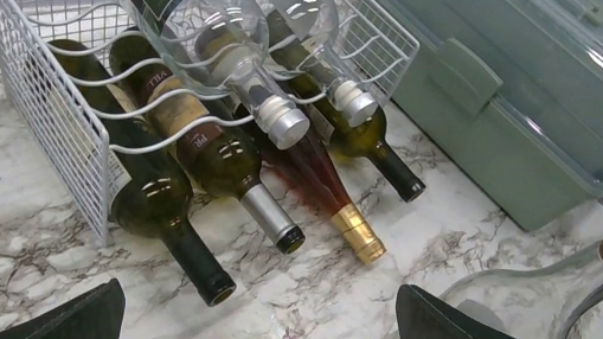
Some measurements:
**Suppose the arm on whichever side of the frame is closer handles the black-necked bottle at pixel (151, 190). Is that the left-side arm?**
Yes.

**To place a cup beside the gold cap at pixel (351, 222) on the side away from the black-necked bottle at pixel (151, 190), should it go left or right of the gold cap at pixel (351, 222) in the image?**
Right.

